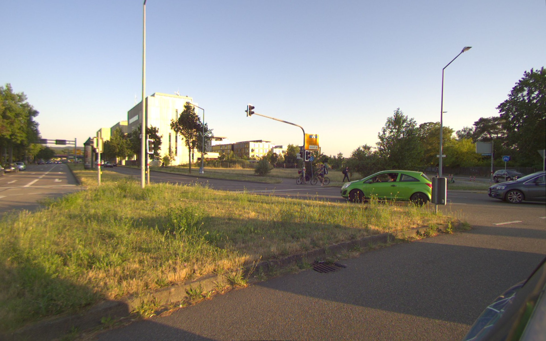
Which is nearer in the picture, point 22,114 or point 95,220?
point 95,220

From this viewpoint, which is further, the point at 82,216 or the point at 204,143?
the point at 204,143

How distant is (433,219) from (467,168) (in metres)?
71.2

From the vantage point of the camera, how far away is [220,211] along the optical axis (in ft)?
25.7

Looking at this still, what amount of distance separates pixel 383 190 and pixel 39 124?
5869 cm

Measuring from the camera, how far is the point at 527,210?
33.8 ft

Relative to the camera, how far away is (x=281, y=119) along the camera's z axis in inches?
953

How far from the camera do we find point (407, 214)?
7.84 meters

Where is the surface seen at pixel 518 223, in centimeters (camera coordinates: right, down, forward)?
(685, 149, 776)

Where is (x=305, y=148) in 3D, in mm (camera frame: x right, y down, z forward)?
(3322, -1644, 25787)

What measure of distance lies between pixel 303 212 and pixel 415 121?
91.1ft

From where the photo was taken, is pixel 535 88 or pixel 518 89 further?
pixel 518 89

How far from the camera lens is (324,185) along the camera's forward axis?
79.8 feet

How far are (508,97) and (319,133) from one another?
53.4 metres

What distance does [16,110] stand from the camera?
4439 centimetres

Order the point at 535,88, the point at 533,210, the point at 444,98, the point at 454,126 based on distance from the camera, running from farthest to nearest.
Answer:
the point at 454,126 → the point at 535,88 → the point at 444,98 → the point at 533,210

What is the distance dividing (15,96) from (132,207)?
53.7m

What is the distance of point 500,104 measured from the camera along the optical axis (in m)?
56.9

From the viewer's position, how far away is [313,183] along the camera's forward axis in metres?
27.0

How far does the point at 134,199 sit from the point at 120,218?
13.5ft

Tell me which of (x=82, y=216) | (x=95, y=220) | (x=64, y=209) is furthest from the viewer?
(x=64, y=209)

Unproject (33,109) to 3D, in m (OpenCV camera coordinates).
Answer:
(-40.64, -9.56, 48.68)

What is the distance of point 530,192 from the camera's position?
43.1 feet
